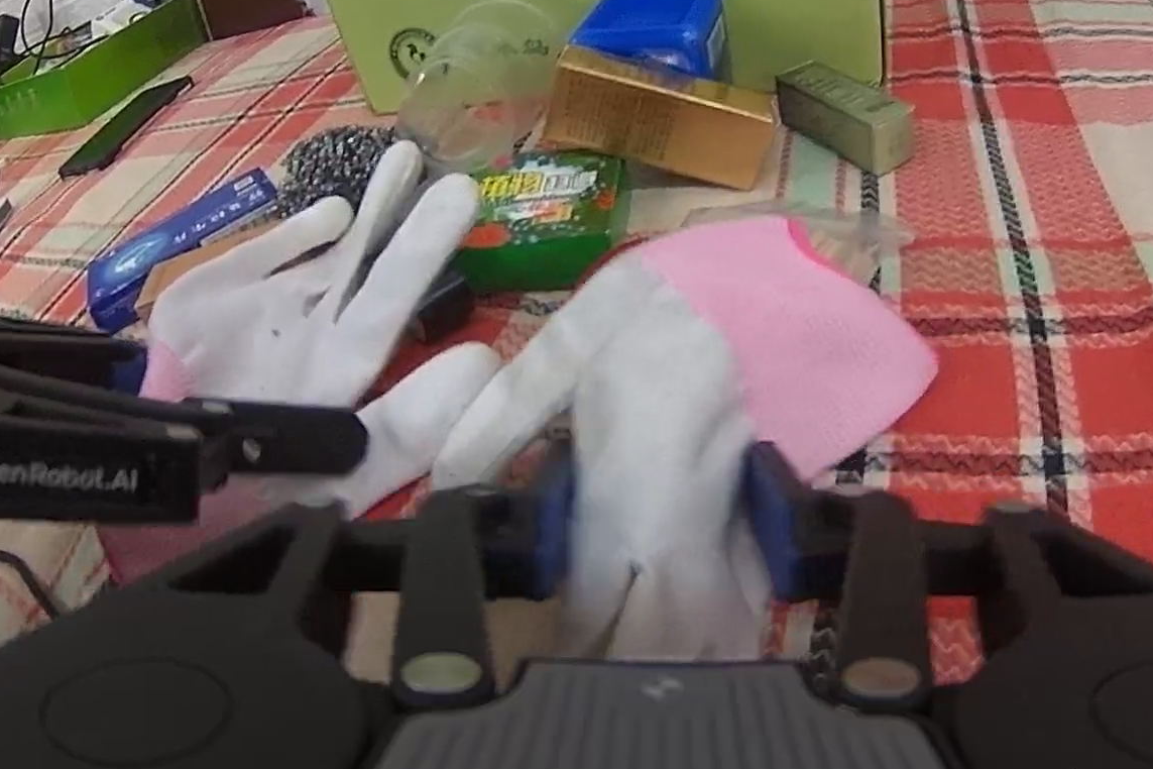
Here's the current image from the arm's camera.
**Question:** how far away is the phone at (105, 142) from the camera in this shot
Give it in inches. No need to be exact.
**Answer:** 19 inches

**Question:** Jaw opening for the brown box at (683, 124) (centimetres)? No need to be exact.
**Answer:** 3 centimetres

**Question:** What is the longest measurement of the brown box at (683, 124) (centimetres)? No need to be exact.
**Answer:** 8 centimetres

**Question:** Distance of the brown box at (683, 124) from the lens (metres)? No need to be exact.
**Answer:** 0.27 metres

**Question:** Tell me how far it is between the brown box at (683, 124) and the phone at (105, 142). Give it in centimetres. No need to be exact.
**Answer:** 52 centimetres

